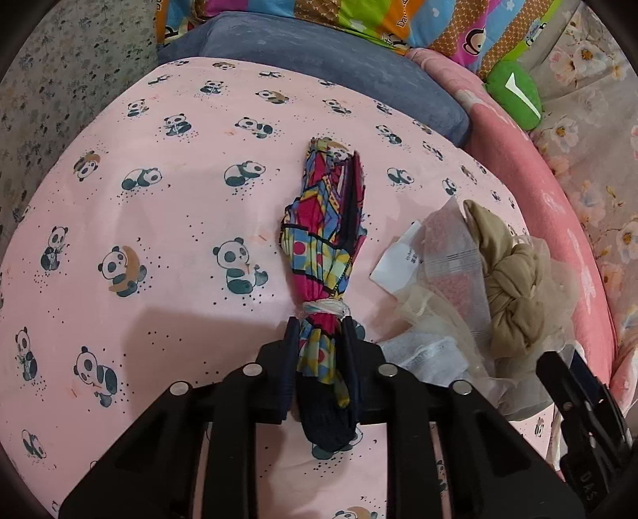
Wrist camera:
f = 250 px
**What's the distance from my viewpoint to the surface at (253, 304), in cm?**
13.4

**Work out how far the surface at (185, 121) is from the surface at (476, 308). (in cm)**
27.8

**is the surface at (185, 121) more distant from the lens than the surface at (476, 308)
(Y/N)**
Y

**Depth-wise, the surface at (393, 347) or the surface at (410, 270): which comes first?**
surface at (393, 347)

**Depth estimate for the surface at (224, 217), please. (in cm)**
15.0

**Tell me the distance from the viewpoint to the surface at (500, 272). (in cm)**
13.0

